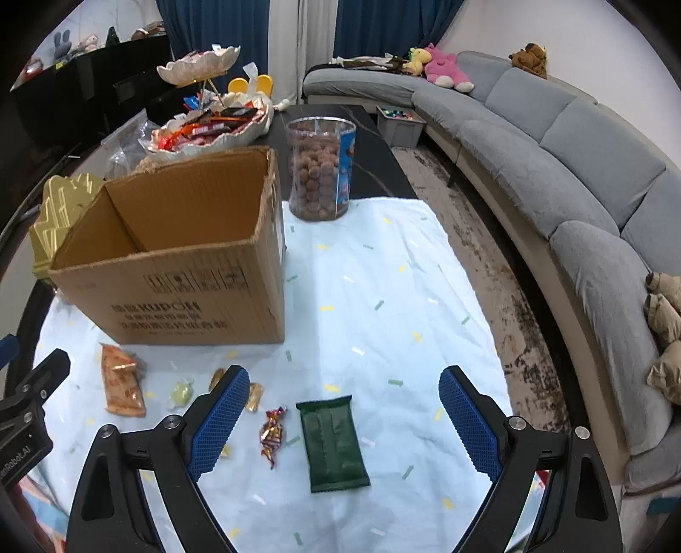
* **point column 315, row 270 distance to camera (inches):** 13.1
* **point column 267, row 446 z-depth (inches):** 7.9
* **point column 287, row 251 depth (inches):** 13.7
